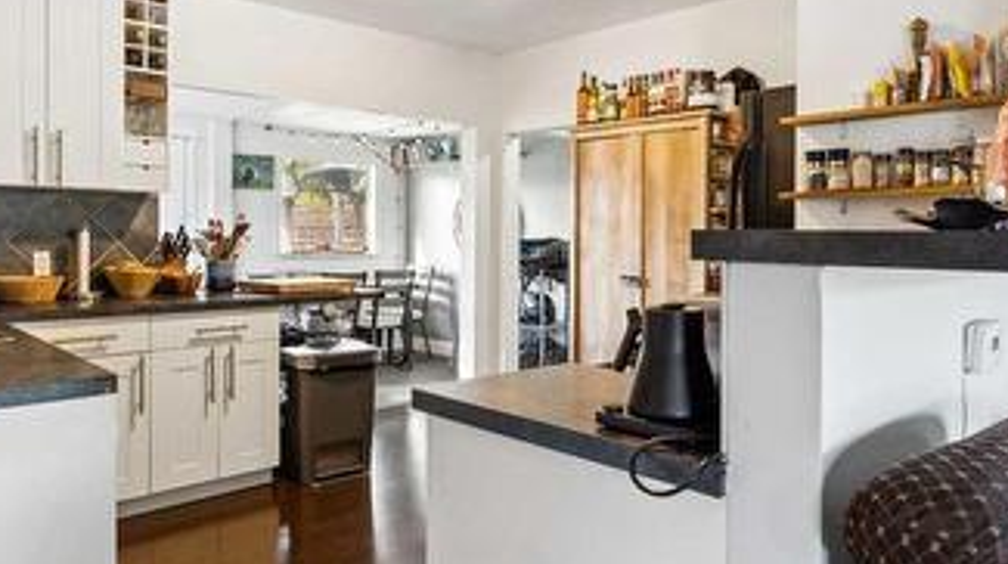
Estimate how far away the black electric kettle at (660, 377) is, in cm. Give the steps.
Endpoints: (678, 303), (678, 446)
True span ≈ 21.2 cm
Apparent span = 446 − 303 = 143 px
Focal length ≈ 790 px
Depth = focal length × true span ÷ apparent span = 790 × 21.2 ÷ 143 = 117.1 cm
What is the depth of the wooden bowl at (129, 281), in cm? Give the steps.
Endpoints: (106, 279), (159, 279)
True span ≈ 24.2 cm
Apparent span = 159 − 106 = 53 px
Depth = focal length × true span ÷ apparent span = 790 × 24.2 ÷ 53 = 360.7 cm
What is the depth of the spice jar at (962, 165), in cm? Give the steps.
Endpoints: (961, 143), (961, 186)
True span ≈ 12.3 cm
Apparent span = 186 − 143 = 43 px
Depth = focal length × true span ÷ apparent span = 790 × 12.3 ÷ 43 = 226.0 cm
